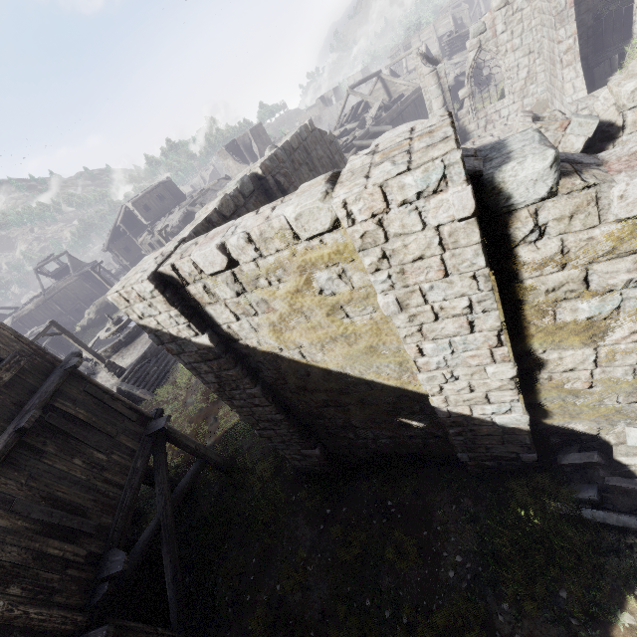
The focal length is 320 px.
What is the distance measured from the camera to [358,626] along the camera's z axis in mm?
6215

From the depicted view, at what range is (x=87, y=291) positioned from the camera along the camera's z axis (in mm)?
45062

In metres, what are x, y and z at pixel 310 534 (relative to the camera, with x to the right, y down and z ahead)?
(-0.22, 5.68, 8.35)

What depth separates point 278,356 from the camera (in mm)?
6188

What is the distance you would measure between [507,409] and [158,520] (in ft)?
28.2

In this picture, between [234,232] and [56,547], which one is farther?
[56,547]

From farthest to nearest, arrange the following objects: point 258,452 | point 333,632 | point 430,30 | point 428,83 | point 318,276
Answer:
point 430,30
point 428,83
point 258,452
point 333,632
point 318,276

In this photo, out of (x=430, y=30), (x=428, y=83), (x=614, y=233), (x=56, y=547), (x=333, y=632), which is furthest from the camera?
(x=430, y=30)

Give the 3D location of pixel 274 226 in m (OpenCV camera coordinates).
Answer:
(-0.58, -1.21, 4.17)

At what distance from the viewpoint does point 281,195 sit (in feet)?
30.1

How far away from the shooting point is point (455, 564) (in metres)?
5.98

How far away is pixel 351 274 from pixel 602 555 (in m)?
5.73

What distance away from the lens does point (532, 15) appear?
49.6 ft

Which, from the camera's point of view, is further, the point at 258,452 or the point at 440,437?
the point at 258,452

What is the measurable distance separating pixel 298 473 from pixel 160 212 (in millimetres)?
42089

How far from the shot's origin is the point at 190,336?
595cm

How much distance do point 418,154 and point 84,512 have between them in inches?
348

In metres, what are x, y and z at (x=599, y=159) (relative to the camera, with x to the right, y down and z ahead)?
(2.98, -1.68, 3.38)

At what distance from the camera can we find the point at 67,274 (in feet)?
167

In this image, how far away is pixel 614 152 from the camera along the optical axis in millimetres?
3342

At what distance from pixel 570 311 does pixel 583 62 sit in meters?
20.2

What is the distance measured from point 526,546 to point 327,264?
18.2 ft

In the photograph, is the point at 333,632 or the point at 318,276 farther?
the point at 333,632
